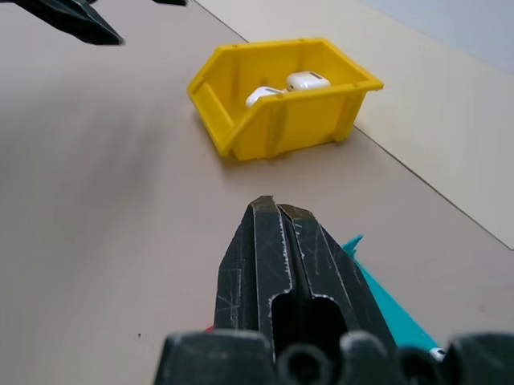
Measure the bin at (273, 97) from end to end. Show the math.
Physical span ≈ 19.1 cm
Edge pixels: (196, 107), (382, 84)
Apparent span = sqrt((382 - 196)^2 + (107 - 84)^2) = 187 px
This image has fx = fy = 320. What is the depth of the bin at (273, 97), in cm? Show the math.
Depth = focal length * physical span / apparent span = 320 * 19.1 / 187 = 32.7 cm
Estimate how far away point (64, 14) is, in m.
0.219
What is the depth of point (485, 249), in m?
0.272
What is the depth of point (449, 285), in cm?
24.3
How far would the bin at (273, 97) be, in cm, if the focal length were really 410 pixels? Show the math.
Depth = focal length * physical span / apparent span = 410 * 19.1 / 187 = 41.9 cm
